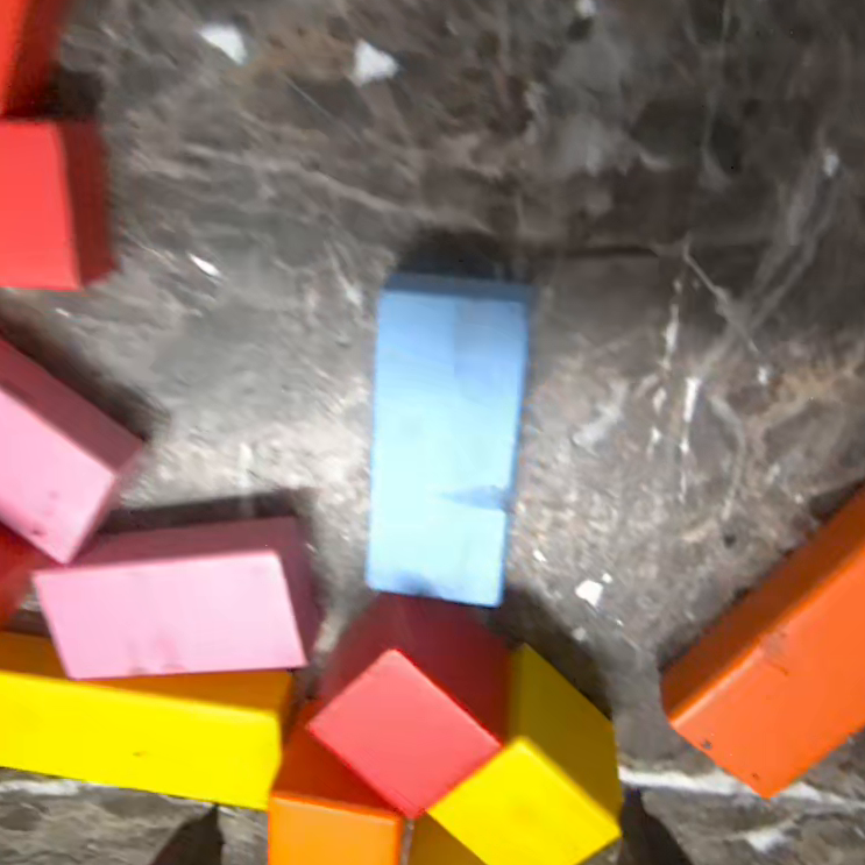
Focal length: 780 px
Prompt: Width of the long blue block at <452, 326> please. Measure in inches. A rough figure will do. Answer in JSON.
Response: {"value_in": 1}

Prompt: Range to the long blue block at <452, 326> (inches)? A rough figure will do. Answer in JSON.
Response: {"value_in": 6}

